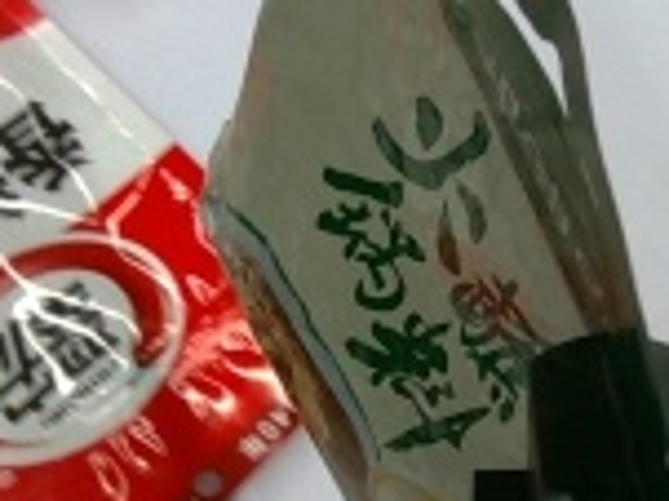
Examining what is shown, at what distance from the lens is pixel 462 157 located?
0.113m

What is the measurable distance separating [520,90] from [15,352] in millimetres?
260

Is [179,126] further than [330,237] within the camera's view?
Yes

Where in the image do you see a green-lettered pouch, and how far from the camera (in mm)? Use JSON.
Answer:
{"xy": [414, 241], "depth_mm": 135}

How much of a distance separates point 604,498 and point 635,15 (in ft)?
1.244

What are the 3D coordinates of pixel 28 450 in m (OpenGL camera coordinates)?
(-0.092, -0.062, -0.315)

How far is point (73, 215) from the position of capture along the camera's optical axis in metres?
0.346

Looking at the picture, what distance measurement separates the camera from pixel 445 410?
14.8 cm

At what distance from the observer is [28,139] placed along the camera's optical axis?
0.345 m

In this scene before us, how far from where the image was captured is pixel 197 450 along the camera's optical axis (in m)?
0.321

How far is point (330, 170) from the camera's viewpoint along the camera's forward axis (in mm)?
150

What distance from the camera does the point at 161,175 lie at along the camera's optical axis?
35.6 centimetres

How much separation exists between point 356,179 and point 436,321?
0.023 metres

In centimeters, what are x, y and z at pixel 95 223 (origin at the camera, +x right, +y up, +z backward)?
(-7.7, 0.8, -34.6)

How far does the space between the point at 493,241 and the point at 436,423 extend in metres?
0.048

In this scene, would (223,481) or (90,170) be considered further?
(90,170)

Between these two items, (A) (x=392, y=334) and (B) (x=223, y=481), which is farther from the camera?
(B) (x=223, y=481)

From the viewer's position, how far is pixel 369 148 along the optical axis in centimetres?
13.5
